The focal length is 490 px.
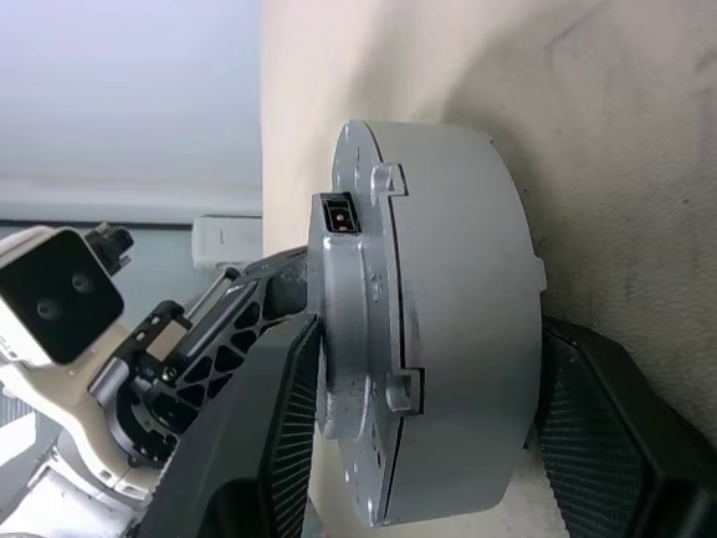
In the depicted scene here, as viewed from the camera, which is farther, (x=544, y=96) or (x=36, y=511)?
(x=36, y=511)

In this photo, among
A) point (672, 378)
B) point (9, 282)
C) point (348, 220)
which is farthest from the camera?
point (9, 282)

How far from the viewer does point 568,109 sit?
3.66 inches

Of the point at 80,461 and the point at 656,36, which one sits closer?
the point at 656,36

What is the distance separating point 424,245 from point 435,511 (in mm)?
53

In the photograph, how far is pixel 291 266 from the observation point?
0.146 meters

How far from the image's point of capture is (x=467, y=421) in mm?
83

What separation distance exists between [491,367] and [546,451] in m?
0.019

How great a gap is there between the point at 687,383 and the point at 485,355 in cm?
3.0

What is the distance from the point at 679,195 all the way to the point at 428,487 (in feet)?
0.212

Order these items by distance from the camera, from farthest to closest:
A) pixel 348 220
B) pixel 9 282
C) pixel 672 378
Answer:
pixel 9 282, pixel 348 220, pixel 672 378

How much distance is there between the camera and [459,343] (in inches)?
3.14

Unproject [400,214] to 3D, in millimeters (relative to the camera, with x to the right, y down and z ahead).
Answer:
(7, -9, 83)

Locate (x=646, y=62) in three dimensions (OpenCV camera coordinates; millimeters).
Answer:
(45, -32, 76)

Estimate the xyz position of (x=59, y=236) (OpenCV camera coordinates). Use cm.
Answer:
(-11.2, -1.2, 18.4)

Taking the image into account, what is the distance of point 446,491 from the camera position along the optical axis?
91mm

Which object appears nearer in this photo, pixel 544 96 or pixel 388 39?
pixel 544 96

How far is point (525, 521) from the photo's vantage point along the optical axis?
4.18 inches

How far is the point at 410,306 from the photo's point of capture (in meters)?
0.080

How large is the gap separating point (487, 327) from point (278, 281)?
82 millimetres

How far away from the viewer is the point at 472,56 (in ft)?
0.419

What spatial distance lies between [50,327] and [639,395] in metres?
0.184

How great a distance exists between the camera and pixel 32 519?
0.206 m
